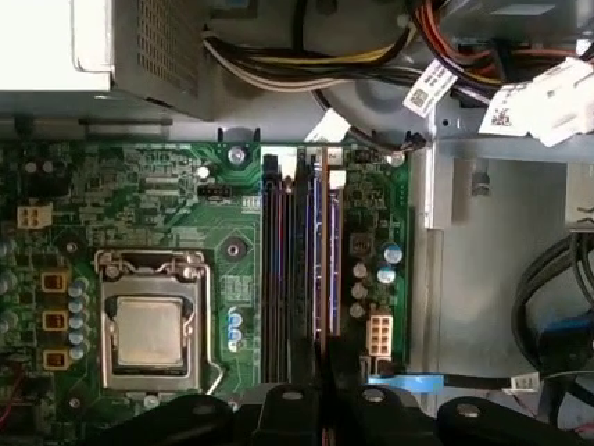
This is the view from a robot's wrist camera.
The depth at the spot at (11, 143) is 24.4 centimeters.
The depth at the spot at (369, 291) is 25.9 centimeters.
The depth at the spot at (558, 46) is 25.0 centimeters.
The depth at the spot at (61, 193) is 24.7 centimeters.
